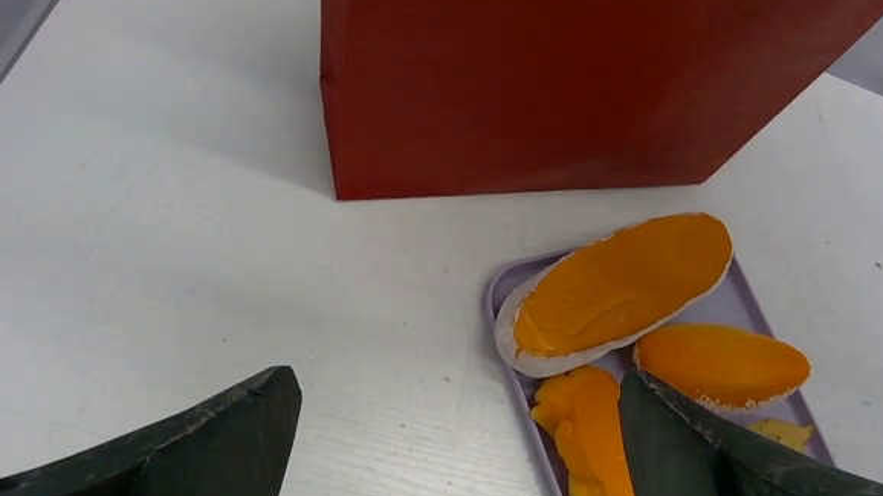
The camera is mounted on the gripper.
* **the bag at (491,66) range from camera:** 33 cm
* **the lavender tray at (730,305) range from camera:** 48 cm
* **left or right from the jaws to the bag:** Right
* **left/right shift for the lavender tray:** 21 cm to the right
